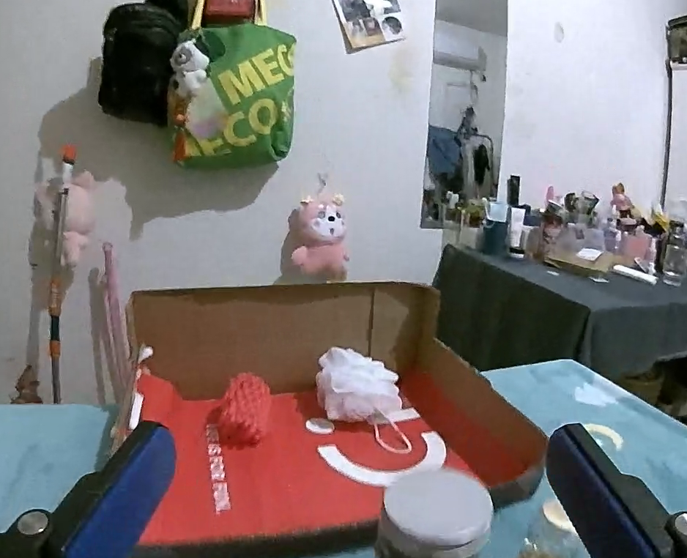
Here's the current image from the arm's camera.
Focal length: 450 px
### Please tell me the depth of the spot at (655,286) as seen from the camera.
A: 2.162 m B: 1.139 m
B

### Can you tell me which is farther away, the spot at (558,526) or the spot at (578,261)?
A: the spot at (558,526) B: the spot at (578,261)
B

### How far does the spot at (494,192) lie from the point of view of this shot?
A: 0.333 m B: 0.706 m C: 0.157 m D: 1.495 m
D

### Please tell me the depth of the spot at (12,508) as seen from the camera.
A: 0.283 m B: 0.599 m
A

### Of the spot at (203,151) and the spot at (75,526), which is a longer way from the camera?
A: the spot at (75,526) B: the spot at (203,151)
B

